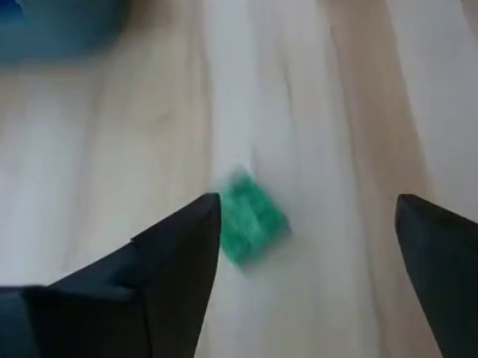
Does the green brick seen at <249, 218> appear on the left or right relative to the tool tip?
left

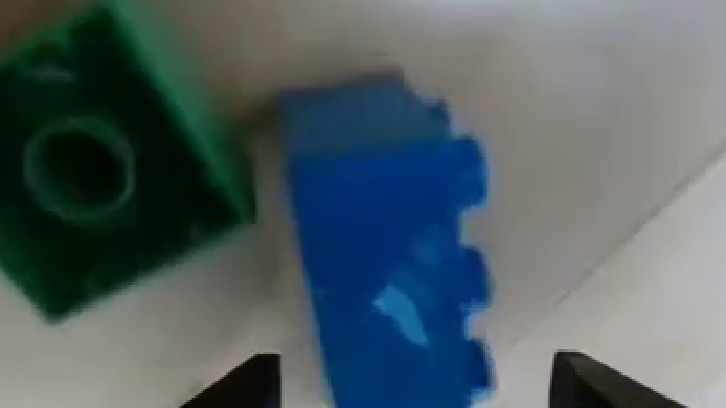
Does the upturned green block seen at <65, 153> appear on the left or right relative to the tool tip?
left

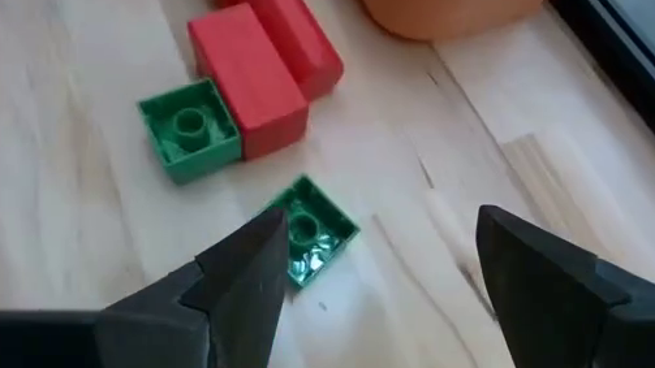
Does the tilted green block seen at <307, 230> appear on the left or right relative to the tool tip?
left

